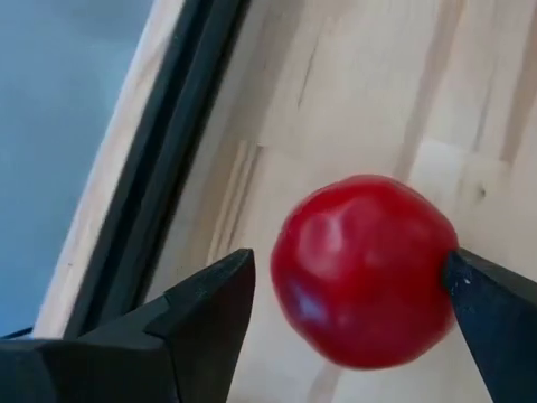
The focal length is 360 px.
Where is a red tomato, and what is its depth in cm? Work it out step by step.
Position in the image: (361, 269)
Opposite edges: (271, 264), (439, 277)
Size in pixels = √((439 - 271)² + (277 - 264)²) = 169 px
True size ≈ 5.3 cm
Depth = focal length · true size / size in pixels = 360 · 5.3 / 169 = 11.3 cm
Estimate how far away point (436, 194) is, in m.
0.158
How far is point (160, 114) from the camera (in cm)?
14.7
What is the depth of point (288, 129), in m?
0.161
